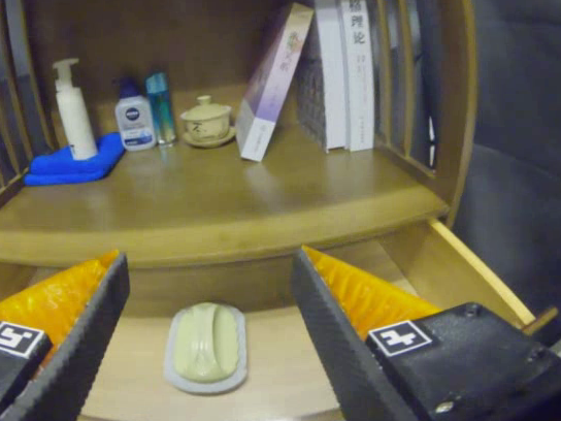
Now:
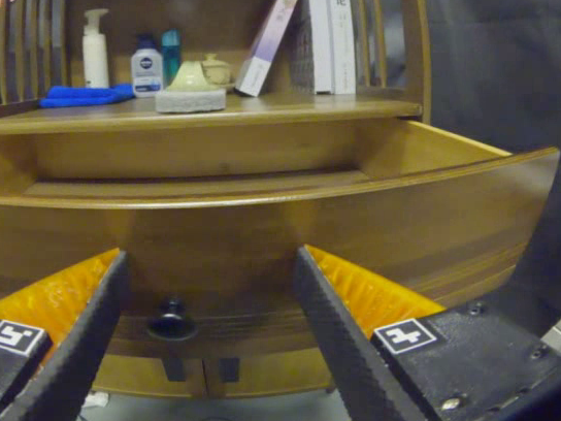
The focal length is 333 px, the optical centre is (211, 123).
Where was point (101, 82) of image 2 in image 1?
[86, 145]
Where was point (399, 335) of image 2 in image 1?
on the gripper
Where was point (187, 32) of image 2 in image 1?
[175, 68]
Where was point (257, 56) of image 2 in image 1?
[259, 115]
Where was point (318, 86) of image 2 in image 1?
[330, 140]
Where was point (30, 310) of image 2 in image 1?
on the gripper
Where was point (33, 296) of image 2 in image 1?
on the gripper
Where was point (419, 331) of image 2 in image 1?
on the gripper
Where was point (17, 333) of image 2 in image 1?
on the gripper
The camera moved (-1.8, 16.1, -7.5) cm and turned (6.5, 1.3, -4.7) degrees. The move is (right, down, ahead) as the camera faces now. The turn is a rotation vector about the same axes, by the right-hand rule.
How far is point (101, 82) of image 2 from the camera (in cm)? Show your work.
Match in image 1: (86, 145)
Lens distortion: too large to triangulate
Depth by eye ~ 58.2 cm
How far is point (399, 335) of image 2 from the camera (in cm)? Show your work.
Match in image 1: it moves with the camera, so can't triangulate
Depth by eye ~ 6.0 cm
